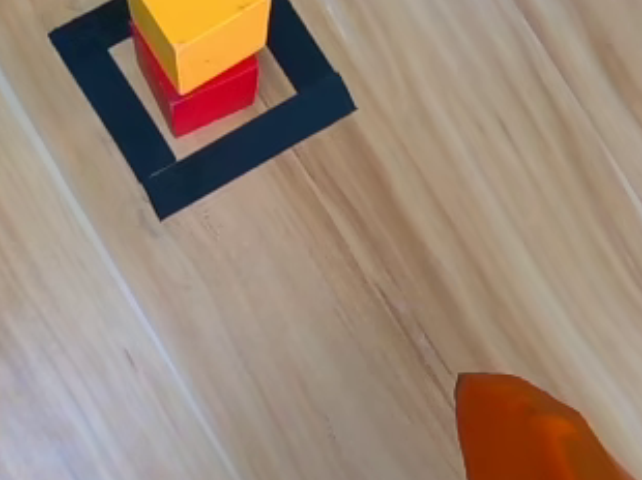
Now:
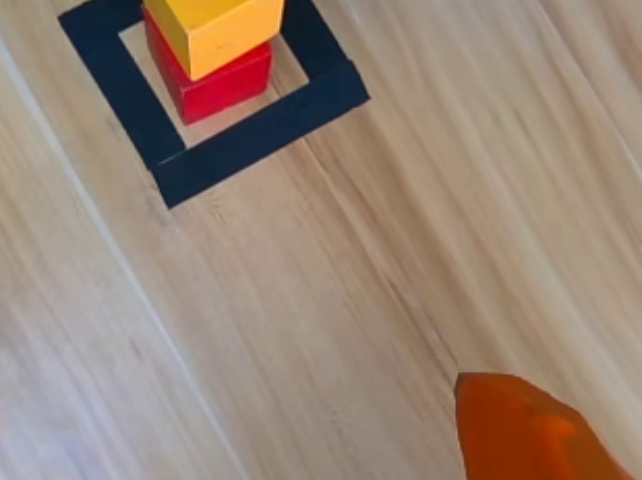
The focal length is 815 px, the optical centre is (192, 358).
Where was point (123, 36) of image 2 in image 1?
[112, 52]
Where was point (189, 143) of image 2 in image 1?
[179, 156]
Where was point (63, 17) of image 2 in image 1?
[53, 34]
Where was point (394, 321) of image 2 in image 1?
[384, 327]
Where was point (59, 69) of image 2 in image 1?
[50, 85]
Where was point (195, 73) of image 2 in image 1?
[184, 87]
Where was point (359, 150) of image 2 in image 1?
[346, 159]
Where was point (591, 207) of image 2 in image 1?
[575, 212]
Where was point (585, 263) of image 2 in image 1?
[570, 267]
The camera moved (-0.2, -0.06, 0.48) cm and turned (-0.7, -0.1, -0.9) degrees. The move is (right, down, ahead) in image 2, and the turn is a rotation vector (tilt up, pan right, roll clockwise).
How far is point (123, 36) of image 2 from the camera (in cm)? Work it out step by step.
Same point in image 1: (112, 52)
Lens distortion: small
Without the rotation = (112, 52) rotated by (0.7, 0.1, 0.9) degrees = (118, 39)
Parallax in x = 118 - 123 = -5 px, too small to triangulate
Depth by eye ≈ 36.2 cm
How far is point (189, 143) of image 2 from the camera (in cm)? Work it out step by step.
Same point in image 1: (179, 156)
Lens distortion: small
Without the rotation = (179, 156) rotated by (0.7, 0.1, 0.9) degrees = (184, 145)
Parallax in x = 184 - 189 = -5 px, too small to triangulate
Depth by eye ≈ 35.9 cm
